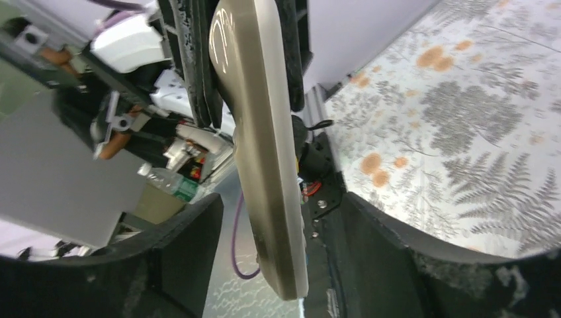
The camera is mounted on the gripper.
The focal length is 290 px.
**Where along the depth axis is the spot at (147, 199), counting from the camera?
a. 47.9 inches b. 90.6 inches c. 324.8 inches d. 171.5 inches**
b

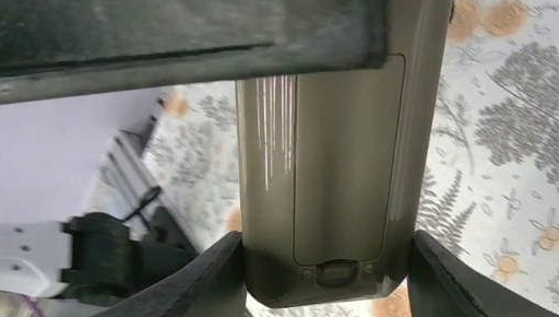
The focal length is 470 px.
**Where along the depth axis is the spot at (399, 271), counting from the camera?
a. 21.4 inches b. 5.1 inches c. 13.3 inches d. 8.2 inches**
b

